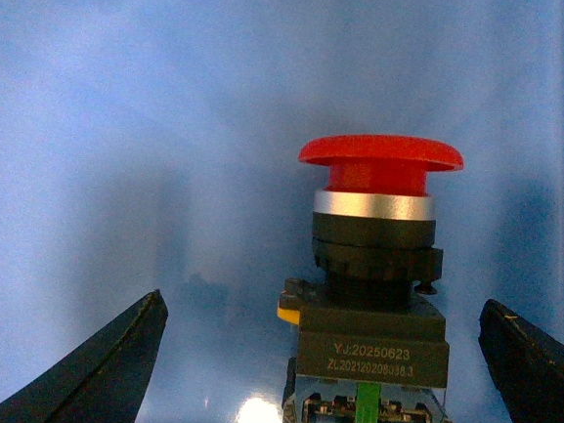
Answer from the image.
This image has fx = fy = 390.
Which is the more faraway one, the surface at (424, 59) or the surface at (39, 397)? The surface at (424, 59).
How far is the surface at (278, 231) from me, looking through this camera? Approx. 11.6 centimeters.
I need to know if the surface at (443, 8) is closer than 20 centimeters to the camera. Yes.
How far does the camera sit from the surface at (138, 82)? Approx. 12.2 centimeters.
